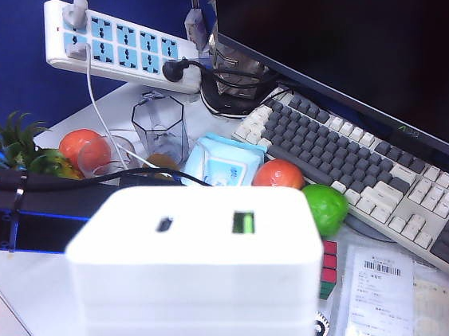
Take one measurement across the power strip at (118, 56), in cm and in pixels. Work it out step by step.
Real size ≈ 10.3 cm
Endpoints: (113, 78), (127, 22)
Size in pixels = √((127 − 113)² + (78 − 22)²) = 58 px
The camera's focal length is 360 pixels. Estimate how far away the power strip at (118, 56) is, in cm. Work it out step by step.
Distance = focal length × real size / size in pixels = 360 × 10.3 / 58 = 63.9 cm
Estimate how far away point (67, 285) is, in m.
0.507
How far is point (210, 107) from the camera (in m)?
0.707
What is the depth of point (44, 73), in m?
0.619
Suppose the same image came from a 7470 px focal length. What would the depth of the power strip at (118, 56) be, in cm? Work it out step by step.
Distance = focal length × real size / size in pixels = 7470 × 10.3 / 58 = 1326.6 cm
